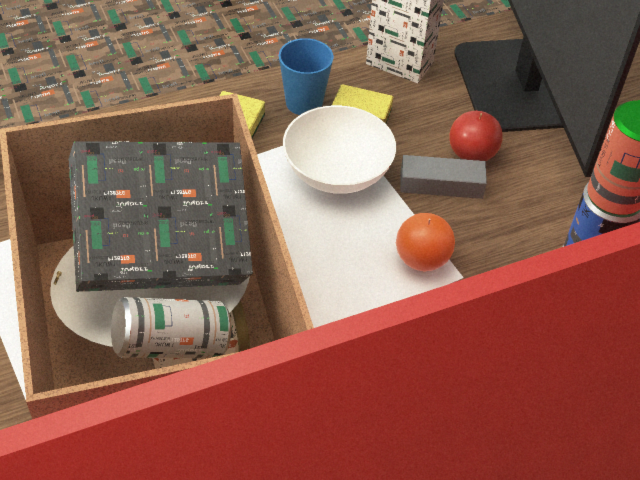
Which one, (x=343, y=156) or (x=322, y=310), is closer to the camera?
(x=322, y=310)

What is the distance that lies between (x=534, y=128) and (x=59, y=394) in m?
0.91

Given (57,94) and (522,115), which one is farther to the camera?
(57,94)

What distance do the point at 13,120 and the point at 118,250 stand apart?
1466 mm

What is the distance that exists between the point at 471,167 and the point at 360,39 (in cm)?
132.8

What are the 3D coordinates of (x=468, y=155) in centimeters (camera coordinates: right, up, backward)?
(22.5, 12.8, -149.0)

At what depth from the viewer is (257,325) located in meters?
1.31

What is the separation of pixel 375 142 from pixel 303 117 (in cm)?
11.7

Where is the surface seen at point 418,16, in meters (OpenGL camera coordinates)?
(0.155, 0.351, -1.547)

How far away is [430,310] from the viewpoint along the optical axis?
29.79 inches

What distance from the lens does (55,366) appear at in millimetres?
1253

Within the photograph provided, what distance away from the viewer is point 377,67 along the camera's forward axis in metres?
1.66

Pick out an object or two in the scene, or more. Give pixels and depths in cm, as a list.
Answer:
- block (443,176): 145.7 cm
- can (170,328): 107.5 cm

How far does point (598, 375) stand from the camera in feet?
3.22

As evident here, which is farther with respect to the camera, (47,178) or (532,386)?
(47,178)

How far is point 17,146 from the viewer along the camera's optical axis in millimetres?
1237

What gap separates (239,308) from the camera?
1.23 meters

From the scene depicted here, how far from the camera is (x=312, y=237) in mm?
1414
